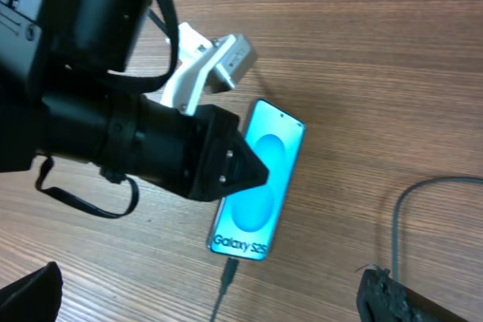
Query: Am I to the right of the phone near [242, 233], meaning I should slide left?
A. No
B. Yes
Result: A
Query: Is the phone beyond where the jaws end up after a 0.34 metres advance along their pointing direction?
A. Yes
B. No
Result: B
